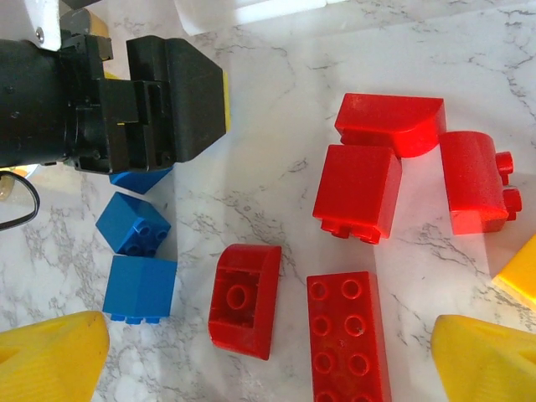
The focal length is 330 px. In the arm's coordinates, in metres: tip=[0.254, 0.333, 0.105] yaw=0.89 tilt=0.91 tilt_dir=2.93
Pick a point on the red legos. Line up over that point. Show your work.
Red legos: at (348, 335)
Going straight down, the gripper lands at: (346, 329)
Offset right in the picture ≈ 0.001 m
Offset up in the picture ≈ -0.003 m
Picture right, in the arm's axes = (cos(yaw), sin(yaw)) = (cos(0.89), sin(0.89)) = (0.629, 0.777)
Picture up, in the arm's axes = (-sin(yaw), cos(yaw)) = (-0.777, 0.629)
Move = offset right × picture right + offset up × picture up = 0.001 × (0.629, 0.777) + (-0.003) × (-0.777, 0.629) = (0.003, -0.001) m
Target = tip + move = (0.254, 0.333) + (0.003, -0.001) = (0.257, 0.332) m
Distance to move = √(0.003² + (-0.001)²) = 0.003 m
Lined up to begin with (within 0.02 m)? 0.003 < 0.02, so yes
